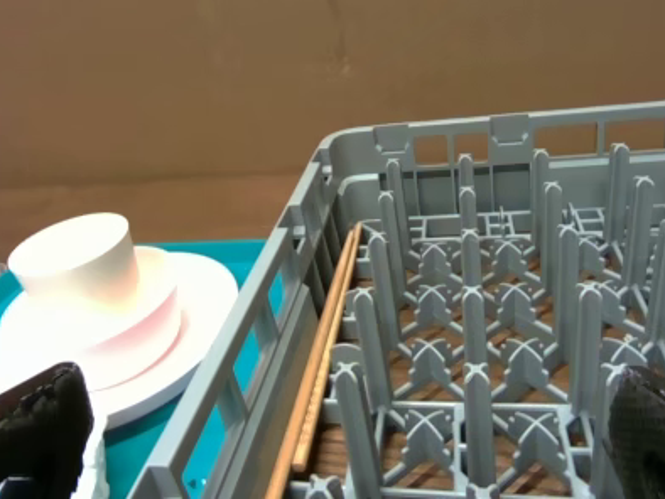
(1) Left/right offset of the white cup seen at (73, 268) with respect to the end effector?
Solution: 0.169 meters left, roughly.
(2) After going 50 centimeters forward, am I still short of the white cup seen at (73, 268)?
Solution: nope
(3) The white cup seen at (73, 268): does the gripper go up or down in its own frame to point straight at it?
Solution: Move the gripper down.
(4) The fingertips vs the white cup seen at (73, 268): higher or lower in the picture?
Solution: The fingertips are lower in the picture.
